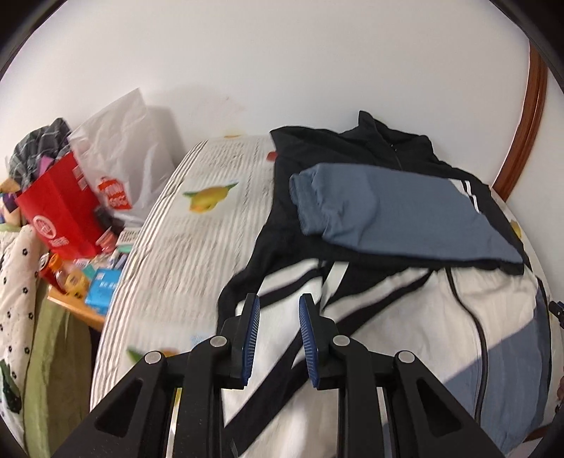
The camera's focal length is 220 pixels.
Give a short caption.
Gripper above a spread-out garment

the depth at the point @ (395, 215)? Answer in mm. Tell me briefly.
The depth is 247mm.

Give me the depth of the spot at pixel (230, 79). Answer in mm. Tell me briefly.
Roughly 338mm.

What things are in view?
A spread-out garment, a printed light surface, a white plastic bag, a red bag or box, assorted small items, and dark gripper fingers.

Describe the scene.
A black, white and grey-blue garment is spread out on a light surface with a fruit-like print, against a pale wall. To the left are a white plastic bag, a red bag or box and a clutter of small colourful items. Dark gripper fingers reach in from the bottom of the view.

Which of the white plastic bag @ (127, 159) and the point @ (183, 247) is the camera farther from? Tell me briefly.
It's the white plastic bag.

